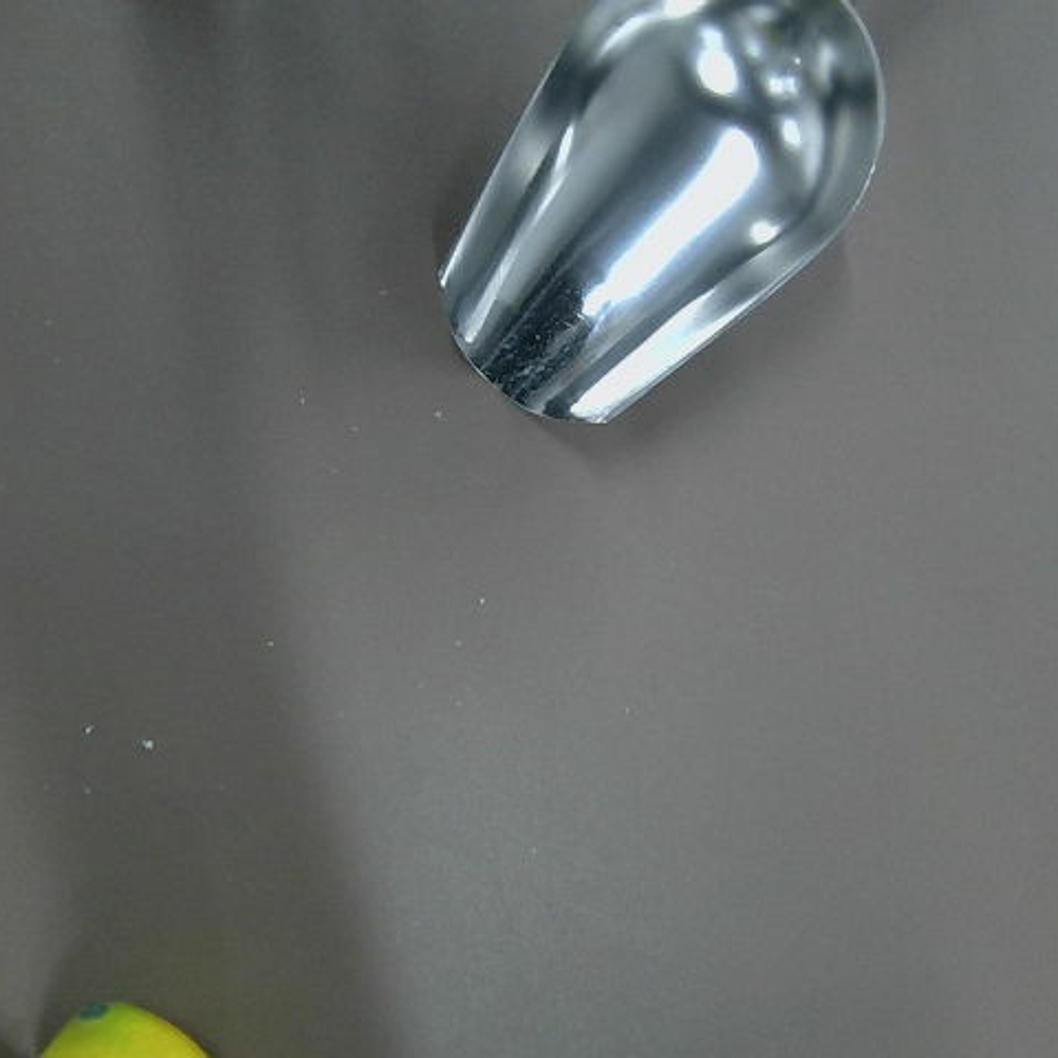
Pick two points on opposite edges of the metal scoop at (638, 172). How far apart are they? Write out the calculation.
Real size ≈ 9.5 cm
Opposite edges: (530, 100), (792, 275)
Apparent size = √((792 − 530)² + (275 − 100)²) = 315 px
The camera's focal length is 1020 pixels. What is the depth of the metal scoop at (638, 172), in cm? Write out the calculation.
Distance = focal length × real size ÷ apparent size = 1020 × 9.5 ÷ 315 = 30.8 cm
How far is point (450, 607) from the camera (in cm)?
34.0
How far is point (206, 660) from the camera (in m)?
0.34
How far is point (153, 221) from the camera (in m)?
0.33
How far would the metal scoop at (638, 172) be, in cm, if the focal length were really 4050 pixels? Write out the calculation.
Distance = focal length × real size ÷ apparent size = 4050 × 9.5 ÷ 315 = 122.1 cm
